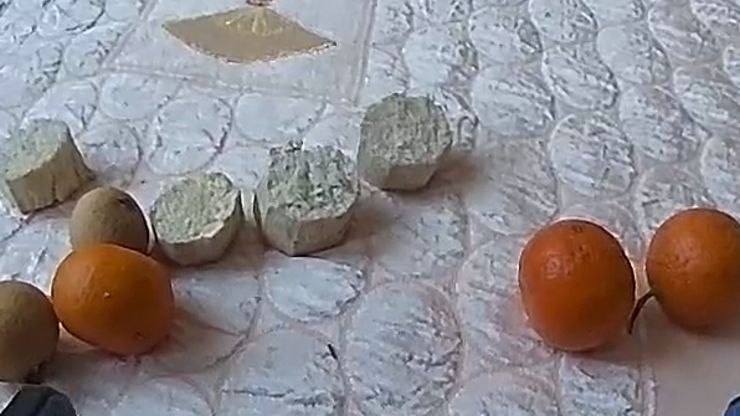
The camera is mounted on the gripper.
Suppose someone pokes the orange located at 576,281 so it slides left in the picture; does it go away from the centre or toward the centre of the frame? Toward the centre.
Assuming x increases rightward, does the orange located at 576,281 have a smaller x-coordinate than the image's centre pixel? No.
